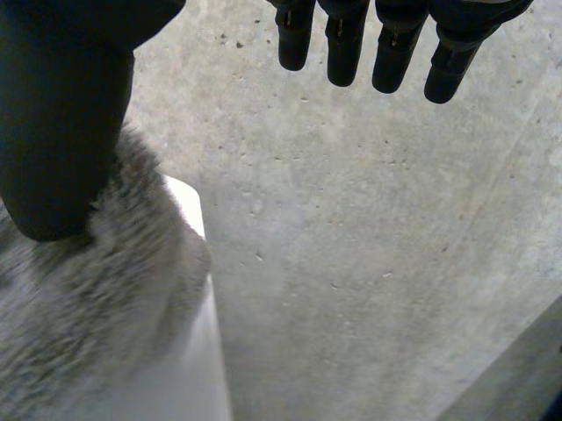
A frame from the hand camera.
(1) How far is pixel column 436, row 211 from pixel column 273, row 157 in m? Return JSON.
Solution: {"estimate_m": 0.344}
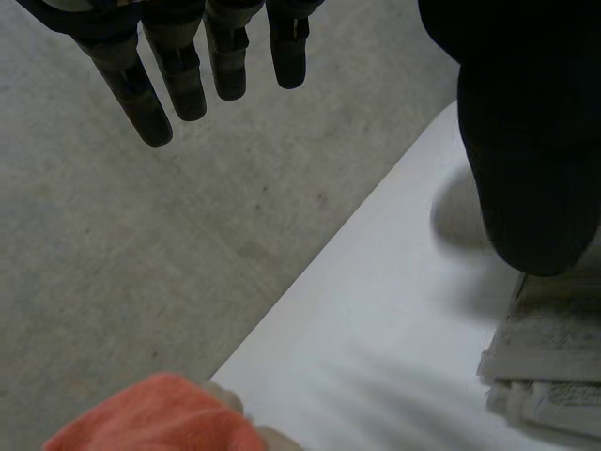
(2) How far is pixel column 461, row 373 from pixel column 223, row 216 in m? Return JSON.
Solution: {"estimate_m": 0.495}
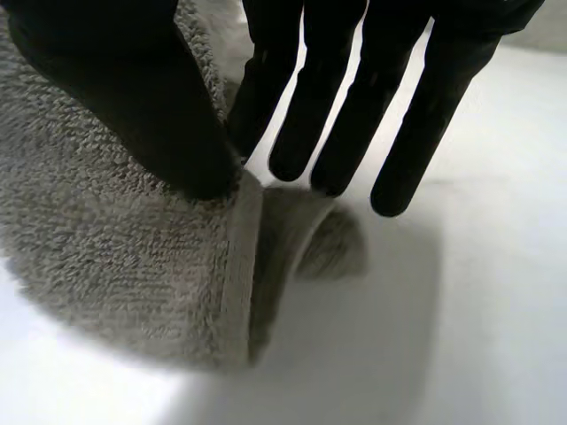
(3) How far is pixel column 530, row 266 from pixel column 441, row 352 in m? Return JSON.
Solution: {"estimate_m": 0.071}
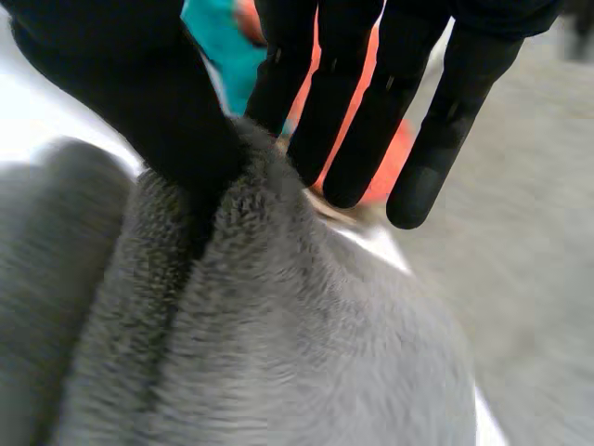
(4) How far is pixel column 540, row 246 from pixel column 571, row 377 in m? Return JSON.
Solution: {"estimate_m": 0.201}
